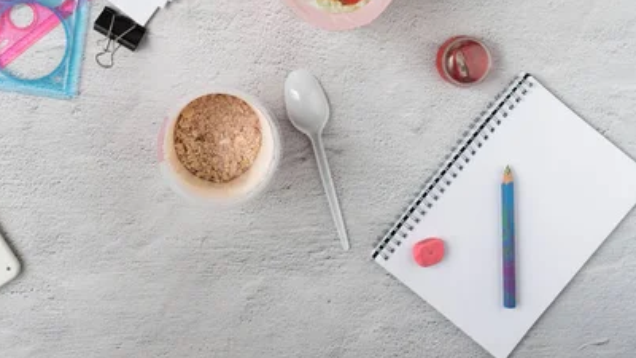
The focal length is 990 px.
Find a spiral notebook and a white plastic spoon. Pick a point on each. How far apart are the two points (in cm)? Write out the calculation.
Spiral notebook: at (544, 214), depth ≈ 86.5 cm
White plastic spoon: at (312, 126), depth ≈ 85.2 cm
Gap in the image plane ≈ 21.7 cm
Depth gap = 86.5 - 85.2 = 1.3 cm
Total distance = √(gap in the image plane² + depth gap²) = √(21.7² + 1.3²) = 21.7 cm
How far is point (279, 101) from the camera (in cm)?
86.8
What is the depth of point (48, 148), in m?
0.871
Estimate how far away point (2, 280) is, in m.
0.859
